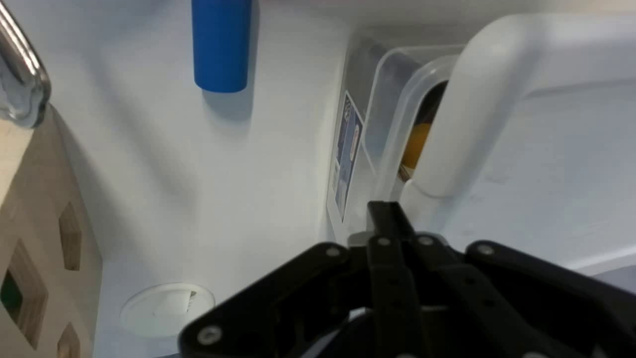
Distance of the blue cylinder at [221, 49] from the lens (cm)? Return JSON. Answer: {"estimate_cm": 19.4}
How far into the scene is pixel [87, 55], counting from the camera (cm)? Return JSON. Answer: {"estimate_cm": 19.8}
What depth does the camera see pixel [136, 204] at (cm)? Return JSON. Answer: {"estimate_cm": 26.8}
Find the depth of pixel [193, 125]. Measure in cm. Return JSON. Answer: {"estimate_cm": 24.3}
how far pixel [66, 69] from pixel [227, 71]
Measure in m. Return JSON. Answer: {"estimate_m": 0.087}
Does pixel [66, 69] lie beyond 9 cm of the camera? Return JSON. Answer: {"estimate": true}
